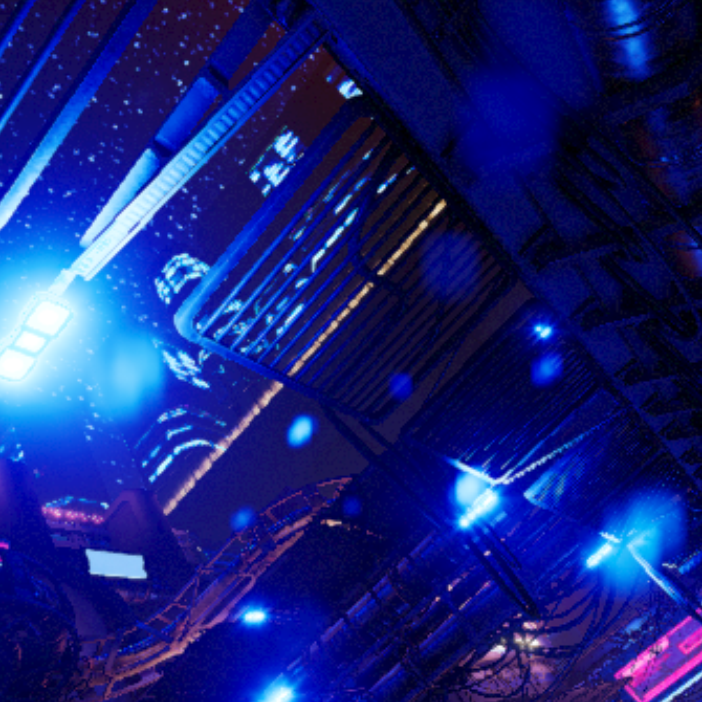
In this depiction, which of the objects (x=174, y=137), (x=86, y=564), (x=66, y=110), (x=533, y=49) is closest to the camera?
(x=66, y=110)

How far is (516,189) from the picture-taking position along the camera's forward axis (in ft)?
18.9

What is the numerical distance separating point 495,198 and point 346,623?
21.7 metres

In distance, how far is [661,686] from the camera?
4349 cm

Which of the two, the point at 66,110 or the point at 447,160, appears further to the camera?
the point at 447,160

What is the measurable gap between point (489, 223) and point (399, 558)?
68.7ft

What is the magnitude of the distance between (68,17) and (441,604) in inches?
898

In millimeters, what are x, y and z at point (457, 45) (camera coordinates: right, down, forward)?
(716, -1948, 4751)

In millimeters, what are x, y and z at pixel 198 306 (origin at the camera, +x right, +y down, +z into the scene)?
(-1145, -286, 5235)

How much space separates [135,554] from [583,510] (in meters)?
58.6

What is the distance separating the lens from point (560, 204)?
626cm

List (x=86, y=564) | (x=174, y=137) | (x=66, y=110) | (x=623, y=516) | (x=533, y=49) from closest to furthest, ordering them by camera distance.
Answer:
1. (x=66, y=110)
2. (x=174, y=137)
3. (x=533, y=49)
4. (x=623, y=516)
5. (x=86, y=564)

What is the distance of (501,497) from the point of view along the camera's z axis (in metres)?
22.6

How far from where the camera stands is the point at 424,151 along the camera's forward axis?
5.41m

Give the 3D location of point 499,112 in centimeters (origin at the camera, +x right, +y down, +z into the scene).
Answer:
(112, -171, 527)

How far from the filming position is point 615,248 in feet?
19.5

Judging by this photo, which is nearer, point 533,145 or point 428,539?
point 533,145

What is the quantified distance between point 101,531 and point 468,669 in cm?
6040

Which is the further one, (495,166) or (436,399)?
(436,399)

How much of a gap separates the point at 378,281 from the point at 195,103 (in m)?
2.17

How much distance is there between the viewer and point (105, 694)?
30.5 meters

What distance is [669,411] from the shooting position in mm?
9814

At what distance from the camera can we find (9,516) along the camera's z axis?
57.3 m
